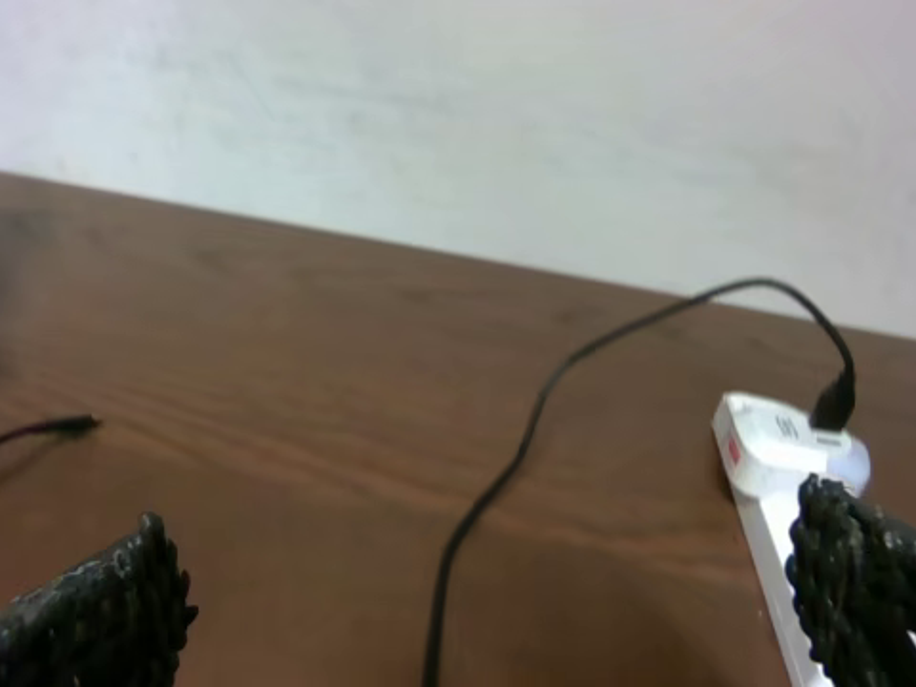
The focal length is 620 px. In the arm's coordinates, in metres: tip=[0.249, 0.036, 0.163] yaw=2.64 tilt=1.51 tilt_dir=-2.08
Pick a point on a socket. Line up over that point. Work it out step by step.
Socket: at (775, 476)
Spot straight below the gripper: below the picture
Error right in the picture ≈ 0.176 m
Error up in the picture ≈ 0.184 m
Picture right, in the arm's axes = (cos(yaw), sin(yaw)) = (cos(2.64), sin(2.64)) = (-0.877, 0.481)
Picture up, in the arm's axes = (-sin(yaw), cos(yaw)) = (-0.481, -0.877)
Move = error right * picture right + error up * picture up = 0.176 * (-0.877, 0.481) + 0.184 * (-0.481, -0.877) = (-0.243, -0.077) m
Target = tip + move = (0.249, 0.036) + (-0.243, -0.077) = (0.006, -0.041) m
Distance to move = sqrt((-0.243)^2 + (-0.077)^2) = 0.255 m
Already lined up (within 0.02 m)? 0.255 >= 0.02, so no
